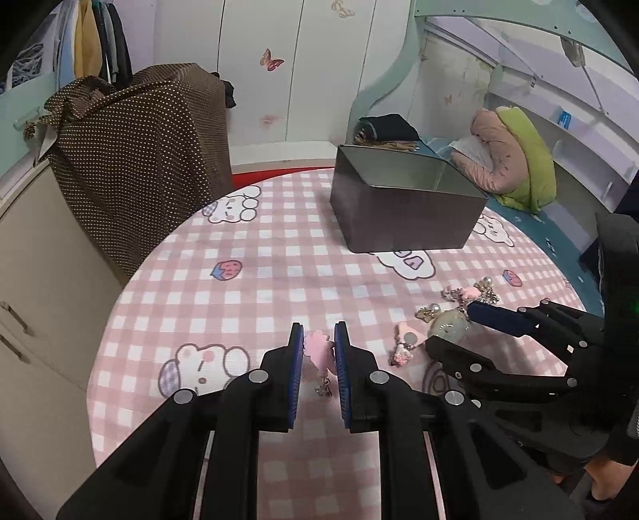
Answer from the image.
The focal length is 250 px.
What distance separates the pink charm at (x=318, y=352) from the camera?
119 mm
What distance separates the spot at (x=337, y=105) from the camera?
1234 mm
What distance separates the spot at (x=493, y=317) from the camera?
156 mm
What distance separates the spot at (x=351, y=436) from the camera?
118 mm
